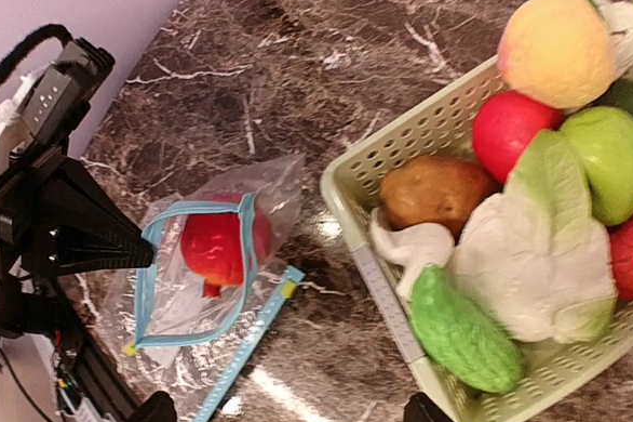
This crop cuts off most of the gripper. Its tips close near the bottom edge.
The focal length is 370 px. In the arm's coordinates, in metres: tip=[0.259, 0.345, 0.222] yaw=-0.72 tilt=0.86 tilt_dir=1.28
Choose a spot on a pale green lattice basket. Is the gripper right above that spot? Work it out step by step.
Pale green lattice basket: pixel (436, 127)
Spot straight below the gripper: (405, 362)
Error right in the image ~ 0.049 m
Error up in the image ~ 0.172 m
Image right, in the arm's axes = (cos(yaw), sin(yaw)) = (cos(-0.72), sin(-0.72)) = (0.752, -0.659)
Image up, in the arm's axes = (-sin(yaw), cos(yaw)) = (0.659, 0.752)
Move = error right * image right + error up * image up = 0.049 * (0.752, -0.659) + 0.172 * (0.659, 0.752) = (0.150, 0.097) m
Goal = tip + move = (0.259, 0.345) + (0.150, 0.097) = (0.409, 0.442) m
Distance to move = sqrt(0.150**2 + 0.097**2) = 0.179 m
Lined up (within 0.02 m)? 0.179 >= 0.02, so no
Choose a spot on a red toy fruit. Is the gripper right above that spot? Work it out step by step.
Red toy fruit: pixel (511, 117)
Spot straight below the gripper: (405, 362)
Error right in the image ~ 0.104 m
Error up in the image ~ 0.159 m
Image right, in the arm's axes = (cos(yaw), sin(yaw)) = (cos(-0.72), sin(-0.72)) = (0.752, -0.659)
Image up, in the arm's axes = (-sin(yaw), cos(yaw)) = (0.659, 0.752)
Move = error right * image right + error up * image up = 0.104 * (0.752, -0.659) + 0.159 * (0.659, 0.752) = (0.183, 0.051) m
Goal = tip + move = (0.259, 0.345) + (0.183, 0.051) = (0.442, 0.396) m
Distance to move = sqrt(0.183**2 + 0.051**2) = 0.190 m
Lined up (within 0.02 m)? 0.190 >= 0.02, so no
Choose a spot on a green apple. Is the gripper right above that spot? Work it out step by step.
Green apple: pixel (607, 139)
Spot straight below the gripper: (405, 362)
Error right in the image ~ 0.156 m
Error up in the image ~ 0.117 m
Image right, in the arm's axes = (cos(yaw), sin(yaw)) = (cos(-0.72), sin(-0.72)) = (0.752, -0.659)
Image up, in the arm's axes = (-sin(yaw), cos(yaw)) = (0.659, 0.752)
Move = error right * image right + error up * image up = 0.156 * (0.752, -0.659) + 0.117 * (0.659, 0.752) = (0.194, -0.015) m
Goal = tip + move = (0.259, 0.345) + (0.194, -0.015) = (0.453, 0.330) m
Distance to move = sqrt(0.194**2 + (-0.015)**2) = 0.195 m
Lined up (within 0.02 m)? 0.195 >= 0.02, so no
